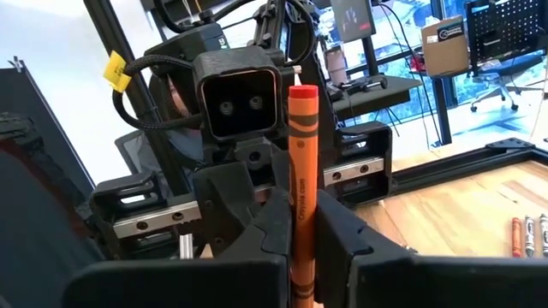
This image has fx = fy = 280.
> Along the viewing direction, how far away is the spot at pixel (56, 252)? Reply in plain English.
It's roughly 179.1 centimeters from the lens.
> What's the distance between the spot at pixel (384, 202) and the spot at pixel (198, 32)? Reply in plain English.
approx 51.0 centimeters
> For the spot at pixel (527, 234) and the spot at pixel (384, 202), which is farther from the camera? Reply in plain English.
The more distant is the spot at pixel (384, 202).
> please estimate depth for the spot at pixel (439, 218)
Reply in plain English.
Its depth is about 48.1 centimeters.
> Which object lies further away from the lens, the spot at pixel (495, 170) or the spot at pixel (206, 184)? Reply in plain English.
It's the spot at pixel (495, 170).
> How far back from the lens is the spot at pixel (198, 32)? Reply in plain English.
Somewhere near 20.4 centimeters.
